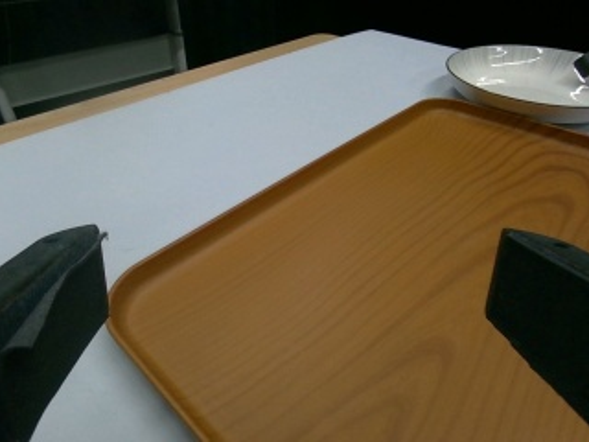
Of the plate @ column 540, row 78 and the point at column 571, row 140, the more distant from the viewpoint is the plate @ column 540, row 78.
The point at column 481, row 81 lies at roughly 0.479 metres from the camera.
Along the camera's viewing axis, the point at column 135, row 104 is 0.417 metres out.
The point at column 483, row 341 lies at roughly 0.203 metres from the camera.
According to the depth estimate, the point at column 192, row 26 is 1.649 metres from the camera.
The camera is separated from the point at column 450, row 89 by 0.474 metres.
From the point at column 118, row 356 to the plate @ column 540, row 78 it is 0.519 metres.
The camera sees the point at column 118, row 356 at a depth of 0.187 metres.
